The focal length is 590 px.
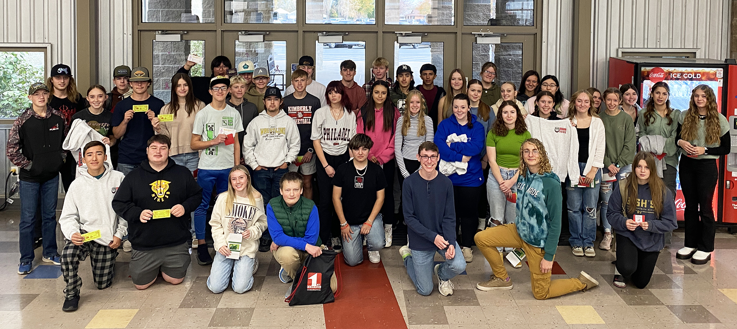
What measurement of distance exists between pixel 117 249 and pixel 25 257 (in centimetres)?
73

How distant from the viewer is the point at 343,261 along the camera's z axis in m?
5.46

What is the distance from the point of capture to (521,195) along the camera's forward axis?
4.51m

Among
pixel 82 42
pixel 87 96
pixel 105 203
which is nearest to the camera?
pixel 105 203

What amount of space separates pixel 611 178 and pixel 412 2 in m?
3.25

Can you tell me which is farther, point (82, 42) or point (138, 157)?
point (82, 42)

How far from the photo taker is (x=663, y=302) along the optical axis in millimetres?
4423

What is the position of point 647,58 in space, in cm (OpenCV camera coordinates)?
(318, -120, 671)

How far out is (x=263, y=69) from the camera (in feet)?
20.2

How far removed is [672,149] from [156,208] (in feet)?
15.3

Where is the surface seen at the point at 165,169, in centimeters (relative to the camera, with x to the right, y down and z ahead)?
(-162, 4, 470)

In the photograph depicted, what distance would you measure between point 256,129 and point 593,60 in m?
4.32

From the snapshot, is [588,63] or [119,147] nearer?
[119,147]

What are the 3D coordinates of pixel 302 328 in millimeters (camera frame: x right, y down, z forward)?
(-446, 1095, 3952)

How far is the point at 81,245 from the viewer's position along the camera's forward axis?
4520 millimetres

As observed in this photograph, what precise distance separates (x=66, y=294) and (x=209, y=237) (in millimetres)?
1819

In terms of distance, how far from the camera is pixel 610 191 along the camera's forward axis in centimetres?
572

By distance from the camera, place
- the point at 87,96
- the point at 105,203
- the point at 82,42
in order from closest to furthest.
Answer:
the point at 105,203
the point at 87,96
the point at 82,42

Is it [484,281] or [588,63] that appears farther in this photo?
[588,63]

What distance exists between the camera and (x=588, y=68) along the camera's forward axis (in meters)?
7.19

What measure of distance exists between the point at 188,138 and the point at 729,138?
4963 millimetres

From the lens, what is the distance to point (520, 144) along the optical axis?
5.23 meters

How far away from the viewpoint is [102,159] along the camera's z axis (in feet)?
15.2
